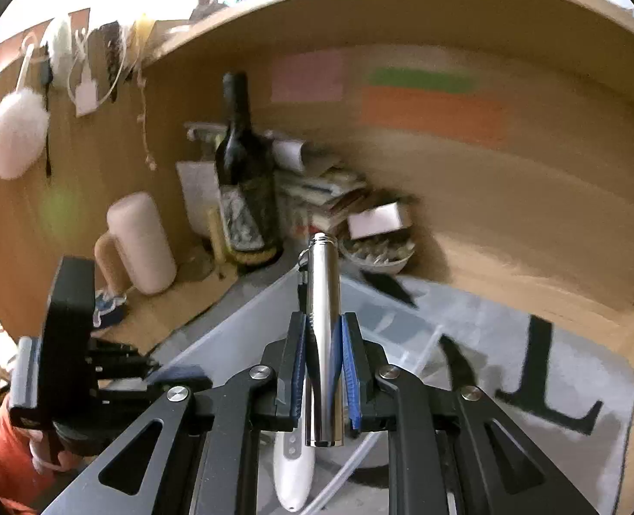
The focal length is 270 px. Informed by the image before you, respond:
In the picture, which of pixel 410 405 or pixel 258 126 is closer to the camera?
pixel 410 405

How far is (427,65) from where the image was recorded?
0.256 m

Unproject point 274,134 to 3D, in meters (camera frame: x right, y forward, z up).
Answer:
(-0.053, 0.303, 0.152)

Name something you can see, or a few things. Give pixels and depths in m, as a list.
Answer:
- steel flashlight [324,315]: 0.116 m

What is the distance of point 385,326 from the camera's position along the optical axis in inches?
10.05

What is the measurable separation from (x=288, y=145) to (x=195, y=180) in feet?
0.618

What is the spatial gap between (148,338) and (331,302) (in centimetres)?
31.1

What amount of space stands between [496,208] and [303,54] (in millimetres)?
374

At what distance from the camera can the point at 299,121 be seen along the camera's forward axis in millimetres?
415

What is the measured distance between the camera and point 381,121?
1.115ft

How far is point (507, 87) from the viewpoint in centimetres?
21.0

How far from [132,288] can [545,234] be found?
2.120ft

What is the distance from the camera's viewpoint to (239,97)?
0.828ft

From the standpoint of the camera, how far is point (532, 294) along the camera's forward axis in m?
0.309

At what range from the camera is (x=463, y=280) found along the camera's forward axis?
0.378 meters

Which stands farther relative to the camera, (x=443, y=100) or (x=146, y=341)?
(x=146, y=341)

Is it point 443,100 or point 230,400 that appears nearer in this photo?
point 230,400

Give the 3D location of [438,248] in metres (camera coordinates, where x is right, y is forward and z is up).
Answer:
(0.187, 0.383, 0.013)
